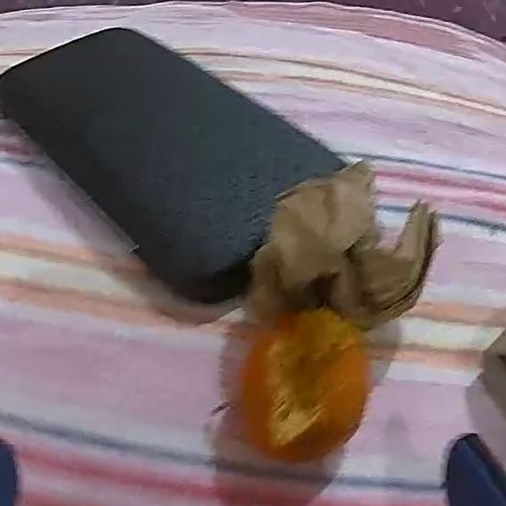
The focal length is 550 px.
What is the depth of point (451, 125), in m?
0.23
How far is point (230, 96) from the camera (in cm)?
21.2
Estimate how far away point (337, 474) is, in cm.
13.2
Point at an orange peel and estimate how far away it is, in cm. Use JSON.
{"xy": [305, 391], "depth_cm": 12.2}
